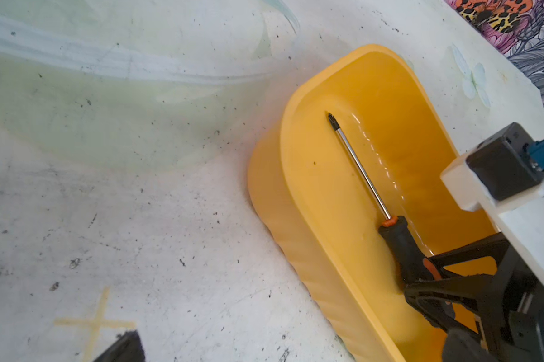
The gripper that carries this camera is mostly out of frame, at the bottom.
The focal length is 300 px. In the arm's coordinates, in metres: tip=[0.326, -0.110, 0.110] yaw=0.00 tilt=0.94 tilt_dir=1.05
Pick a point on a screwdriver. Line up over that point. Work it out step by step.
Screwdriver: at (419, 270)
Spot straight below the gripper: (194, 324)
Error right in the picture ≈ 0.187 m
Error up in the picture ≈ 0.029 m
Picture right, in the arm's axes = (cos(yaw), sin(yaw)) = (cos(0.00), sin(0.00)) = (1.000, 0.000)
Picture up, in the arm's axes = (-sin(yaw), cos(yaw)) = (0.000, 1.000)
Move = error right × picture right + error up × picture up = 0.187 × (1.000, 0.000) + 0.029 × (0.000, 1.000) = (0.187, 0.029) m
Target = tip + move = (0.326, -0.110) + (0.187, 0.029) = (0.513, -0.081) m
Length of the move = √(0.187² + 0.029²) = 0.189 m
Already lined up (within 0.02 m)? 0.189 ≥ 0.02, so no
